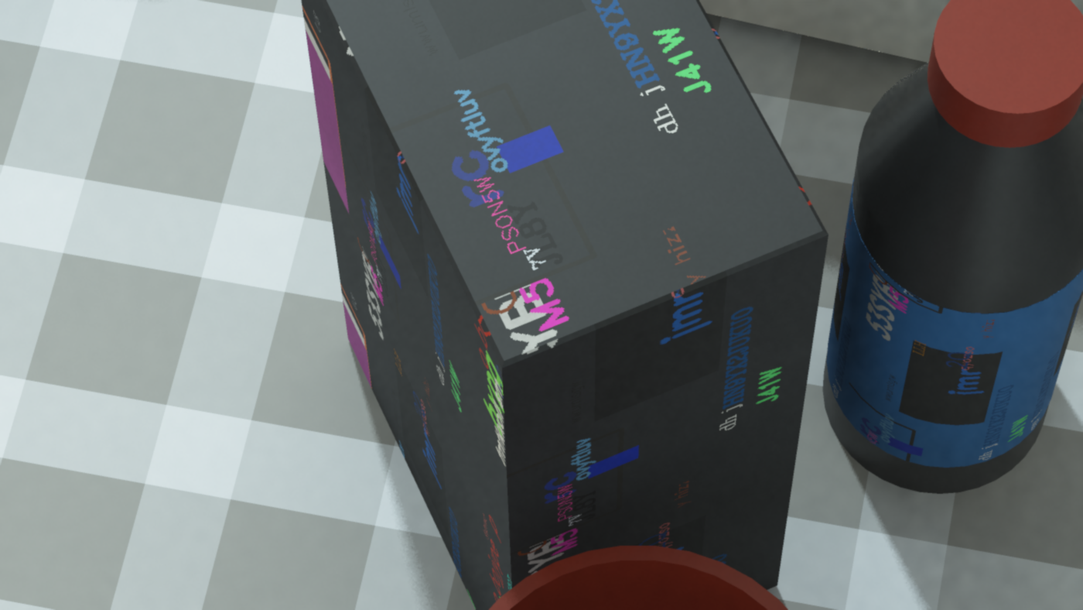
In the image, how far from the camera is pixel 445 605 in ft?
2.450

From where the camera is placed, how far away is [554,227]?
59.7 centimetres

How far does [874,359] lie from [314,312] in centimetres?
14.1

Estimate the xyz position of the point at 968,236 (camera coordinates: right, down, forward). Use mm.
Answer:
(84, -13, 656)

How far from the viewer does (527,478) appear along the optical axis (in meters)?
0.633

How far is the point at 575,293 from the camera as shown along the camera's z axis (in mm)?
591

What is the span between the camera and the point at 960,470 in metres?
0.746

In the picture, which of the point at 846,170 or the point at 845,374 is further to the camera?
the point at 846,170

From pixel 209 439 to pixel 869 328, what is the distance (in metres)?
0.159

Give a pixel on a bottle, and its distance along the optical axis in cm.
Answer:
[962,251], 65.8 cm

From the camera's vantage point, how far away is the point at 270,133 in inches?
31.54

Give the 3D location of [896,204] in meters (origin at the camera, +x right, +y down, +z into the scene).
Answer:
(0.070, -0.020, 0.662)

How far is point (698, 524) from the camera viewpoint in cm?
69.3

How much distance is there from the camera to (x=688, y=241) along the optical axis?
0.596 meters

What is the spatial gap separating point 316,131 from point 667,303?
0.743ft

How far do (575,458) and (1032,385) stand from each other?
0.130m

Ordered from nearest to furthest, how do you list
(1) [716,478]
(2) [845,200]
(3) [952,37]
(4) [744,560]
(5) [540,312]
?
(5) [540,312] → (3) [952,37] → (1) [716,478] → (4) [744,560] → (2) [845,200]

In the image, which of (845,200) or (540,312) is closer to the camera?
(540,312)
